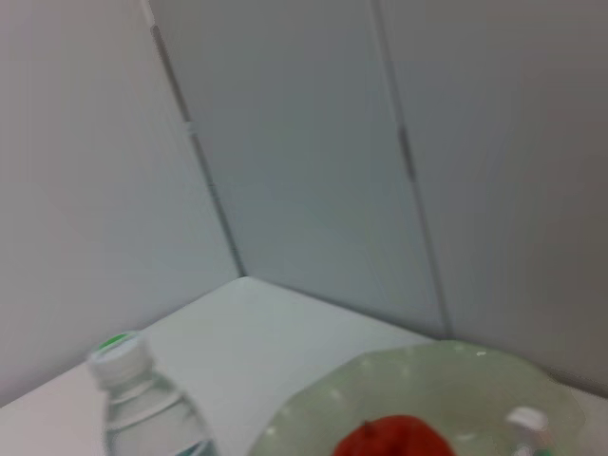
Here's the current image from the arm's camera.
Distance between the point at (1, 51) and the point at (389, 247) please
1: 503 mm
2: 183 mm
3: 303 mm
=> 1
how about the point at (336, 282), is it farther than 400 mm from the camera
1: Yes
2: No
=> 1
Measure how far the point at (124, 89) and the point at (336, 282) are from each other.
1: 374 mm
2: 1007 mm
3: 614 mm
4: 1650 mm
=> 1
